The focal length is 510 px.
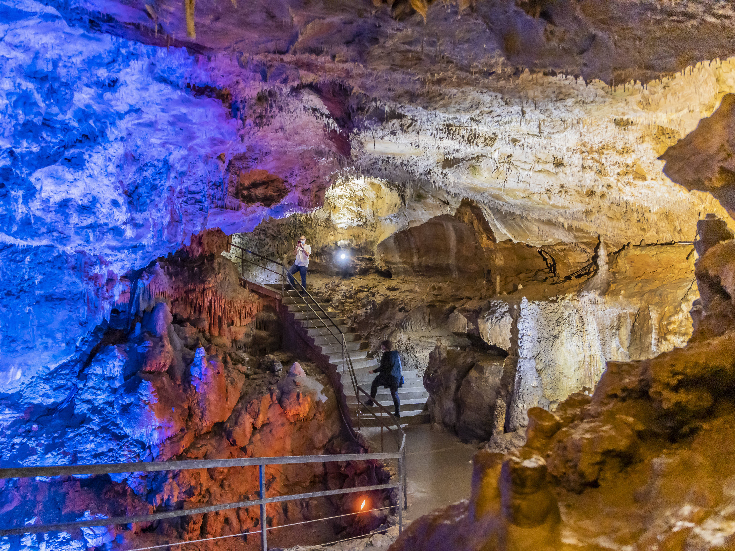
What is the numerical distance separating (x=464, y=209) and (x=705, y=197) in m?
4.87

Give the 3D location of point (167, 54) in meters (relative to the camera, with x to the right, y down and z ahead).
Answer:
(-1.84, -2.03, 4.61)

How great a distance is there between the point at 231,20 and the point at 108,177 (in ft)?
9.58

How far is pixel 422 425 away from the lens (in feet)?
30.8

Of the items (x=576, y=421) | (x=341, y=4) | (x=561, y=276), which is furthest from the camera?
(x=561, y=276)

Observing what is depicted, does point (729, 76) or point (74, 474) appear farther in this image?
point (729, 76)

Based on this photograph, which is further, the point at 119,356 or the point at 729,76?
the point at 119,356

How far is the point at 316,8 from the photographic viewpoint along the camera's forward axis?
12.7 ft

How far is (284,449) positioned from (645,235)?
7.69 m

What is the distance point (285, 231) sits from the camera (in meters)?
14.2

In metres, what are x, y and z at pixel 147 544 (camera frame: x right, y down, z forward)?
(-3.24, 3.96, 7.34)

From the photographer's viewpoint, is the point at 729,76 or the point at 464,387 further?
the point at 464,387

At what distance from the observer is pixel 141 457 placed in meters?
7.60

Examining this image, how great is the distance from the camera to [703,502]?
1848 mm

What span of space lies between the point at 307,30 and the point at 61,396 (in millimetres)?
6657

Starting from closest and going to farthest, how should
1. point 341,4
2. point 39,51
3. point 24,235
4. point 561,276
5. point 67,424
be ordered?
point 341,4
point 39,51
point 24,235
point 67,424
point 561,276

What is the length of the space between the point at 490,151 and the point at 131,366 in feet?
21.1

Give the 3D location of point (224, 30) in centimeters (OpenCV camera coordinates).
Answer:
(-120, -205, 420)

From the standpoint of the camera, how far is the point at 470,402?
8682 millimetres

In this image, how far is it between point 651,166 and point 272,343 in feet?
25.4

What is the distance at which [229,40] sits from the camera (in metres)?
4.40

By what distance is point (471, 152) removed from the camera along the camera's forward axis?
7.55m

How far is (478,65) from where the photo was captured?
4.79 metres
